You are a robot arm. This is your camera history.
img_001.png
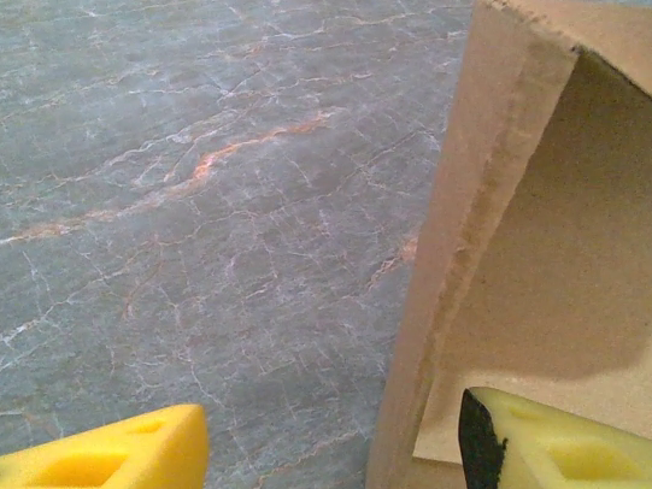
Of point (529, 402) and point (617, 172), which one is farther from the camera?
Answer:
Point (617, 172).
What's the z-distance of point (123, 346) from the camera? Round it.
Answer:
18cm.
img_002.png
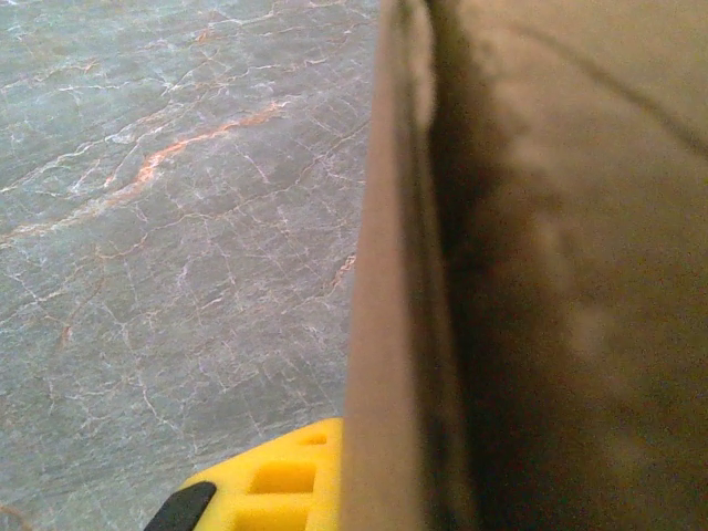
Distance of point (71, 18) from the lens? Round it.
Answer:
27cm.
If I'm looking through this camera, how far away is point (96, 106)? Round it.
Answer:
23cm.
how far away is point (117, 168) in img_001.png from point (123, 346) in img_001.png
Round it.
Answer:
10cm.
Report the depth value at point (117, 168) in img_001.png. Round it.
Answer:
24cm.
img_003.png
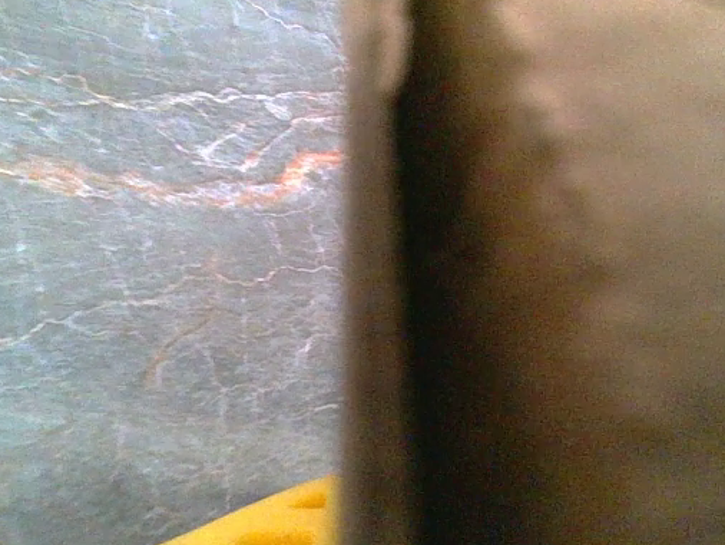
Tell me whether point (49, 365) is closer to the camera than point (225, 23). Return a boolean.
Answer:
True
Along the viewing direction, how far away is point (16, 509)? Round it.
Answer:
12cm.
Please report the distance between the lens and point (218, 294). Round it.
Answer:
17cm.
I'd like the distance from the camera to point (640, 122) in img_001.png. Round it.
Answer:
10cm.
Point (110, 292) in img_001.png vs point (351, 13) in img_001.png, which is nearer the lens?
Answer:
Point (110, 292) in img_001.png.
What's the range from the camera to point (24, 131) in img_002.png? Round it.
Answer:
21cm.
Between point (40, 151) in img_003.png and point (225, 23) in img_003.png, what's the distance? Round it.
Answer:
9cm.
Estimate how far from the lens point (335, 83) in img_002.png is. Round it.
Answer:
26cm.
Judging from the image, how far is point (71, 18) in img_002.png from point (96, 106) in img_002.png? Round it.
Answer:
10cm.
